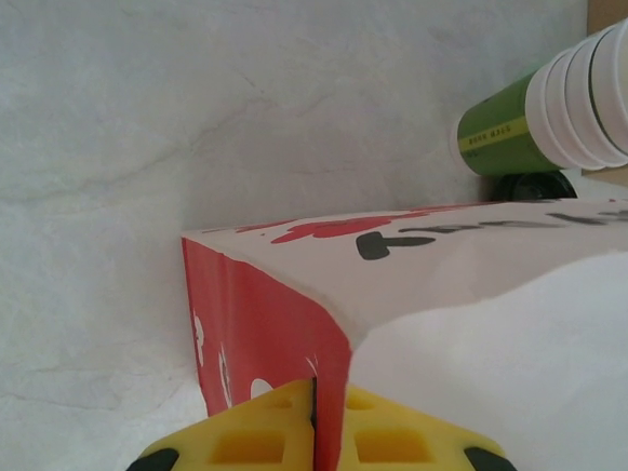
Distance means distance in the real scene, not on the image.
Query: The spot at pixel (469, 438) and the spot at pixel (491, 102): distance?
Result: around 33cm
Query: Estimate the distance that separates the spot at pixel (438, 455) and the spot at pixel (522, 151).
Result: around 30cm
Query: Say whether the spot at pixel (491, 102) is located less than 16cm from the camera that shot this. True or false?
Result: false
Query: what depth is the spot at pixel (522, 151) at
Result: around 32cm
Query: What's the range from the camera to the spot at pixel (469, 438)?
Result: around 7cm
